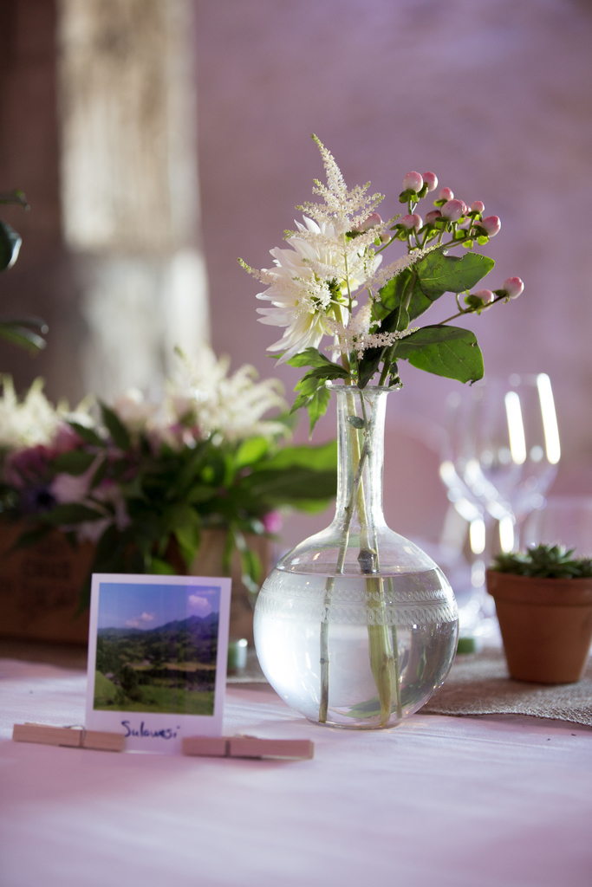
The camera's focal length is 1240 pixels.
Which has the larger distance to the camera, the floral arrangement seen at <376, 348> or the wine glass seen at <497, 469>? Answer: wine glass
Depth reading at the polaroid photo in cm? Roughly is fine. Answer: 66
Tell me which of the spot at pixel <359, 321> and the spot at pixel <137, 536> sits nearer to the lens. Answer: spot at pixel <359, 321>
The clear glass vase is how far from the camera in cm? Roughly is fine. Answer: 66
